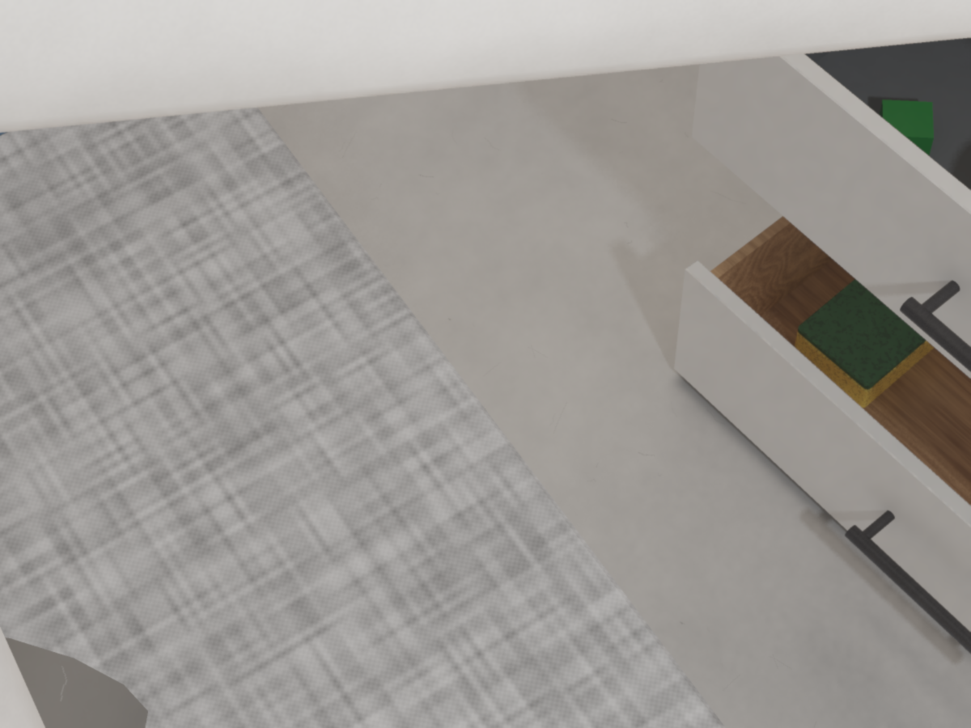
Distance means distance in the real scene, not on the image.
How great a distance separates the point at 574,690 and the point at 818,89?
52.4cm

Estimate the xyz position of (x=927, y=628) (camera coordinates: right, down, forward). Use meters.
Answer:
(0.316, 0.189, 1.545)

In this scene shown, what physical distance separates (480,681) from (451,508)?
7.6cm

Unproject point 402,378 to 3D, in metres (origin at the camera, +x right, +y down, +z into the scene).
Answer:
(-0.035, 0.006, 0.902)

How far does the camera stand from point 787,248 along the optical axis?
1615 mm

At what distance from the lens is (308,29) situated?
358mm

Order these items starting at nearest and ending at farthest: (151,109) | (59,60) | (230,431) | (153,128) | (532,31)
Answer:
(59,60) → (151,109) → (532,31) → (230,431) → (153,128)

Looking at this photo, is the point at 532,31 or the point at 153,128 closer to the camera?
the point at 532,31

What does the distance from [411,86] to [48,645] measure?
500 millimetres

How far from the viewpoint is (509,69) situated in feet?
1.31

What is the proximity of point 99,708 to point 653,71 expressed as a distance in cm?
126.5

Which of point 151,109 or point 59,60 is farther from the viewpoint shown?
point 151,109

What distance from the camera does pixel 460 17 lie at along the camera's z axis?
37.5 cm

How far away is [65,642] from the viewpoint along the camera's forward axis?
842 mm

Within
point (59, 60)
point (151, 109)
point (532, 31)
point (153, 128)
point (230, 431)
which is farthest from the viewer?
point (153, 128)

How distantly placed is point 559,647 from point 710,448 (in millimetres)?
800

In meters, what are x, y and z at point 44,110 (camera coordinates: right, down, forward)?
(-0.070, -0.040, 0.343)

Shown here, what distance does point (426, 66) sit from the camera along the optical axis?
38.4 centimetres

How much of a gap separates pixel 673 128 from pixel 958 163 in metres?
0.43

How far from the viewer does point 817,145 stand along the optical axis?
127.8 centimetres

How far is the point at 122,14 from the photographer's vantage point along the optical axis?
0.33m

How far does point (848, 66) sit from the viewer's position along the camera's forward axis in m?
1.42

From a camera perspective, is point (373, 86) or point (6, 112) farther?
point (373, 86)
